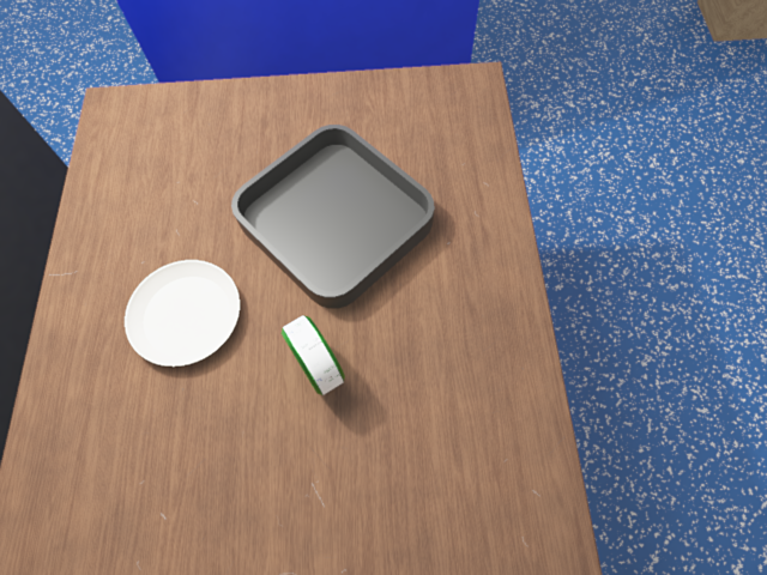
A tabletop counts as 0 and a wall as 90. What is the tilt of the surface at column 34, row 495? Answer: 0°
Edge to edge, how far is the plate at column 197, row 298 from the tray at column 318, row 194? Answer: 2.1 in
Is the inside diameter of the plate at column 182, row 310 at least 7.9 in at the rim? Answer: No
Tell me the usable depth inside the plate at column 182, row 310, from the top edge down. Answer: 0.6 in
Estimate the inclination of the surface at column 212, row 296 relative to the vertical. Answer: 90°
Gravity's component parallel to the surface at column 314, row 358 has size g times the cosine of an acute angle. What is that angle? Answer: 65°
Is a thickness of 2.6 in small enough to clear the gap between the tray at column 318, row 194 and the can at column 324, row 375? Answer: No
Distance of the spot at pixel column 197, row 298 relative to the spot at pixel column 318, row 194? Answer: 8.2 in
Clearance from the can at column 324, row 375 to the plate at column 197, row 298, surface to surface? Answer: 2.7 in
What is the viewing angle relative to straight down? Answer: 25°
